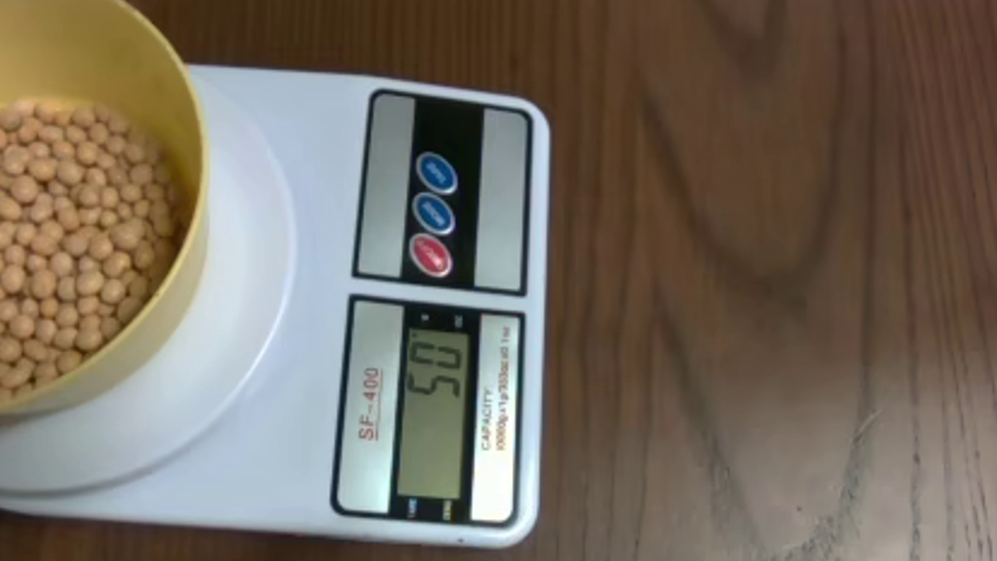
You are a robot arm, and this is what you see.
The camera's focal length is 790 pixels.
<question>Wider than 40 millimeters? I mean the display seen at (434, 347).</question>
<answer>no</answer>
